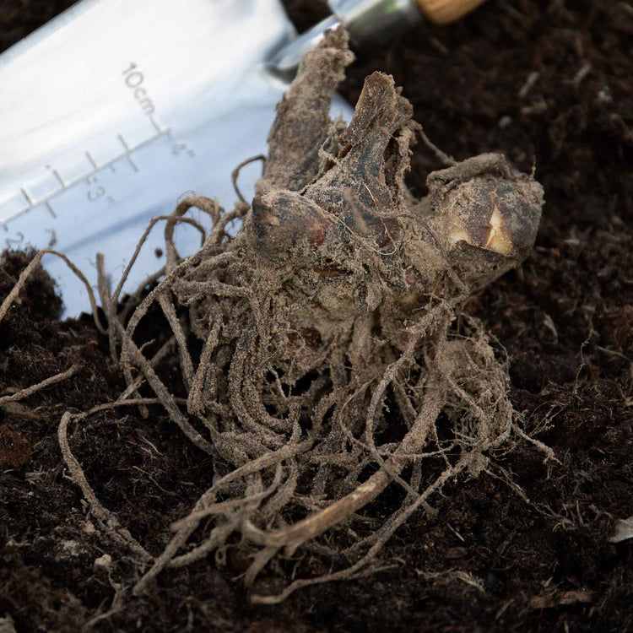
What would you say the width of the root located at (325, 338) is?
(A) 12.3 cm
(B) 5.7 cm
(A)
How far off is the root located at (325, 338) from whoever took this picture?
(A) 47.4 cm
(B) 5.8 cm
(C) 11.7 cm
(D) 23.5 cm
(D)
